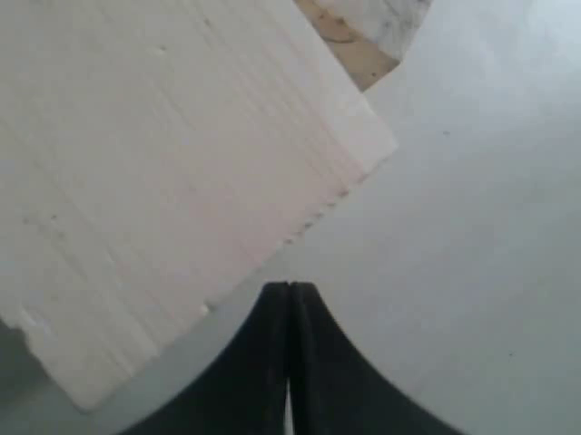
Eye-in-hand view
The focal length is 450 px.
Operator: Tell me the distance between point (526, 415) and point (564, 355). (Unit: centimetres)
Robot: 3.3 cm
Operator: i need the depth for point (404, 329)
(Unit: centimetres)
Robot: 18.1 cm
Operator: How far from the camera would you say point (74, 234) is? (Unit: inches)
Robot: 3.0 in
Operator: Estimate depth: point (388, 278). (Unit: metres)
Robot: 0.182 m
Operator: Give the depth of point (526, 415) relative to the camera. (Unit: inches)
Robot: 7.6 in
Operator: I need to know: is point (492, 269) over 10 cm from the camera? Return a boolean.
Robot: True
